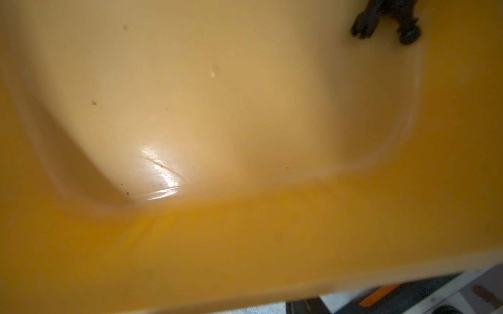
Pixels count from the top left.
Test item: indicate whether the orange strip is located left or right of the gripper.
right
In the wrist camera's image, what's the vertical gap between the yellow plastic tray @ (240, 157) and the gripper's pointing direction, in millimetres?
up 46 mm
